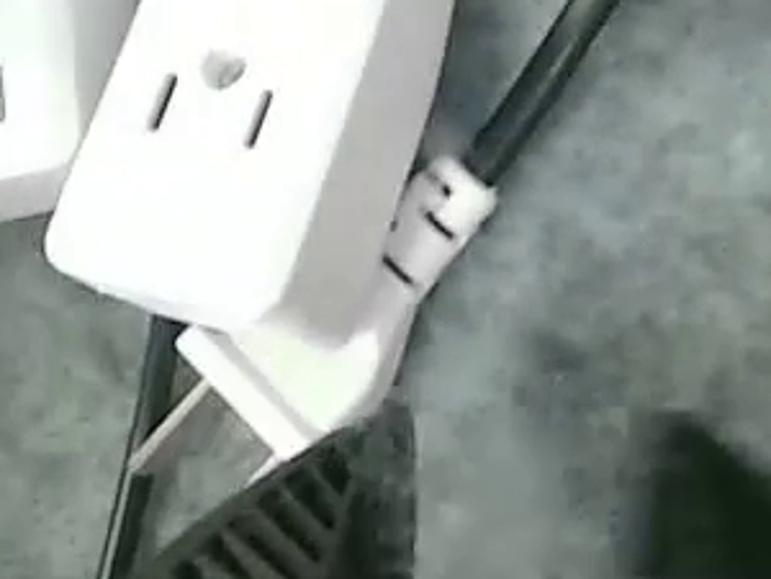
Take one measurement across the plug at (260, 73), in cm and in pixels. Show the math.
Physical span ≈ 3.2 cm
Opposite edges: (135, 24), (419, 137)
Apparent span = sqrt((419 - 135)^2 + (137 - 24)^2) = 306 px
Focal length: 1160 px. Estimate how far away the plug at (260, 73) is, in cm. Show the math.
Depth = focal length * physical span / apparent span = 1160 * 3.2 / 306 = 12.1 cm
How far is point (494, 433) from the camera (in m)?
0.139
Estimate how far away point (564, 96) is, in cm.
13.8
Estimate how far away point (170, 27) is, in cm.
12.3
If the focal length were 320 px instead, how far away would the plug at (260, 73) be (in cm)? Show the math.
Depth = focal length * physical span / apparent span = 320 * 3.2 / 306 = 3.3 cm
